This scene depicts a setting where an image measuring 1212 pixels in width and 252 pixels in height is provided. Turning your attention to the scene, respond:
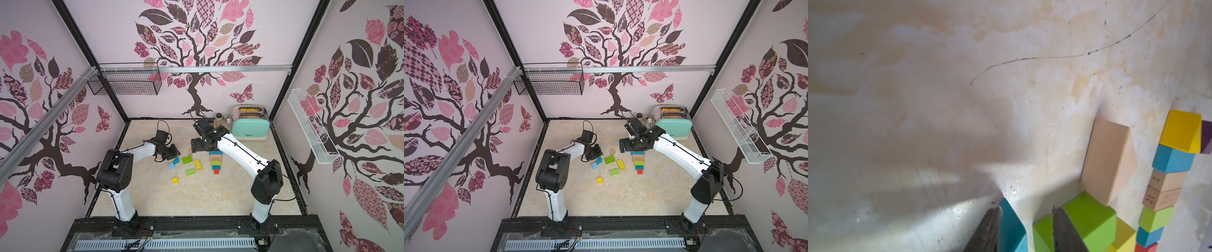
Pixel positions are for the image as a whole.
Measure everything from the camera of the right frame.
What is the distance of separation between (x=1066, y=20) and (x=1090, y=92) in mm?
53

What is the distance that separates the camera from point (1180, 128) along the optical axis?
7.42 inches

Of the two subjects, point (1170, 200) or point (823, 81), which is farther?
point (1170, 200)

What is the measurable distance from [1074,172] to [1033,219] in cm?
4.9

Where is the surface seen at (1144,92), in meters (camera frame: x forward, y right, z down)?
(0.166, 0.137, -0.032)

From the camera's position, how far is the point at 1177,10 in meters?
0.160

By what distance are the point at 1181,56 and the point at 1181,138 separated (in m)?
0.088

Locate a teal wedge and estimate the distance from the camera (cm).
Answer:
(1013, 240), 9.5 cm

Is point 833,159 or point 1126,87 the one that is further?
point 1126,87

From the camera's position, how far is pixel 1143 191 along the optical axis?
21.7 centimetres

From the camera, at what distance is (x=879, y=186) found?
0.085 m

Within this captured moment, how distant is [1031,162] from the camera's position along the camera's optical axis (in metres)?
0.121

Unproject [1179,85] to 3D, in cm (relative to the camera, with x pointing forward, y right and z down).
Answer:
(19.6, 20.6, -4.7)

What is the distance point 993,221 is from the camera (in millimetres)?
92

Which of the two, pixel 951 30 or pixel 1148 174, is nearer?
pixel 951 30

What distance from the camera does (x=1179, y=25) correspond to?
0.549 ft

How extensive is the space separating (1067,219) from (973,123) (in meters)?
0.066

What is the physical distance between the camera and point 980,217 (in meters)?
0.113
